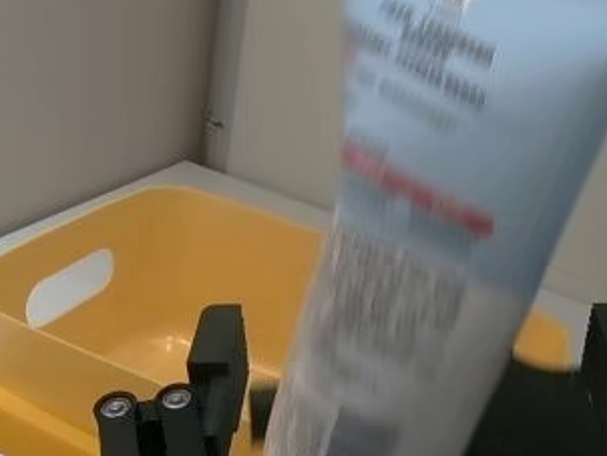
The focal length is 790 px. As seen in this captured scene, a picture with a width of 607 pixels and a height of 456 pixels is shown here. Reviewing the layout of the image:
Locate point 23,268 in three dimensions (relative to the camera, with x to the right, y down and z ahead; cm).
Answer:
(-15.4, 2.2, 45.7)

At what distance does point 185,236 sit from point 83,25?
263 millimetres

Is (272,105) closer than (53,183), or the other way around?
(53,183)

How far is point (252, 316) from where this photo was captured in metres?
0.53

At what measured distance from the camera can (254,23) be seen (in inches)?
33.64

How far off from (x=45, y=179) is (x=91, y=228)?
25.4 cm

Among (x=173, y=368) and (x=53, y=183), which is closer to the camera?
(x=173, y=368)

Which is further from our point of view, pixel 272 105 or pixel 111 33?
pixel 272 105

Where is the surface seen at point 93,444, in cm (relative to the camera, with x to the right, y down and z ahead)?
(-9.8, 10.3, 38.6)

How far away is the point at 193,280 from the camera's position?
54.2 centimetres

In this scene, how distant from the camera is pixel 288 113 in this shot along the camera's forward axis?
87.0cm

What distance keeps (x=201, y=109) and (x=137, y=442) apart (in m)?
0.80

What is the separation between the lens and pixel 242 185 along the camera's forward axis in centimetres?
91.7

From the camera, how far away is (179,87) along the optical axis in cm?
86.8

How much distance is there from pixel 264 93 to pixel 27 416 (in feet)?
1.79

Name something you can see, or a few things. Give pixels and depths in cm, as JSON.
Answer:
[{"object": "large yellow tub", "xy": [129, 280], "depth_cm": 54.8}]

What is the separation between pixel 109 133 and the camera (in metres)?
0.79

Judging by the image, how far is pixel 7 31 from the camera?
2.034ft
